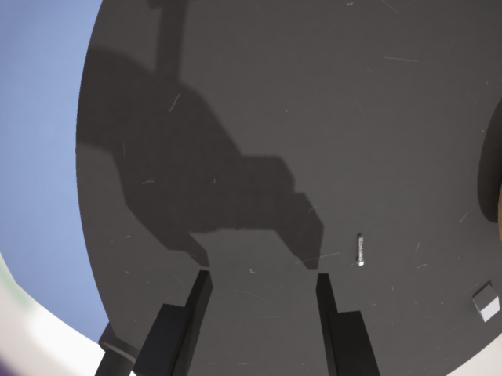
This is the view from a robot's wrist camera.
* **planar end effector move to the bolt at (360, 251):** Right by 66 millimetres, up by 17 millimetres
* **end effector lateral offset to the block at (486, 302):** Right by 268 millimetres
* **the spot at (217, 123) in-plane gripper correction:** Left by 22 millimetres, up by 100 millimetres
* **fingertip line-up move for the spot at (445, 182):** Right by 124 millimetres, up by 68 millimetres
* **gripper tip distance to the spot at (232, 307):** 61 millimetres
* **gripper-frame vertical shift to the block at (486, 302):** Down by 84 millimetres
